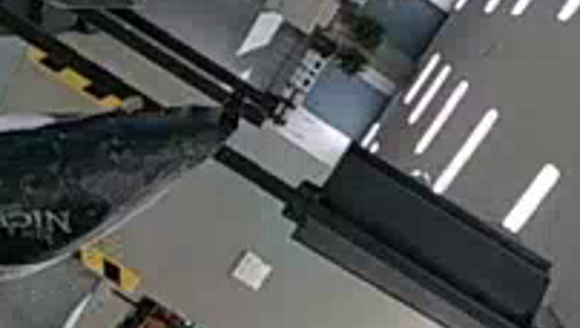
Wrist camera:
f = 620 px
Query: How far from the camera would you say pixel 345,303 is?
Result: 2.5 metres.
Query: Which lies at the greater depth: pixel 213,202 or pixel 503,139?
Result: Pixel 503,139.
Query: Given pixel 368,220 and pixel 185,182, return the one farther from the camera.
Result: Pixel 185,182.
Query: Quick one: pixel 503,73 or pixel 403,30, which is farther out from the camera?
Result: Pixel 403,30.
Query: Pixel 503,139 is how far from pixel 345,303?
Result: 3.6 metres.
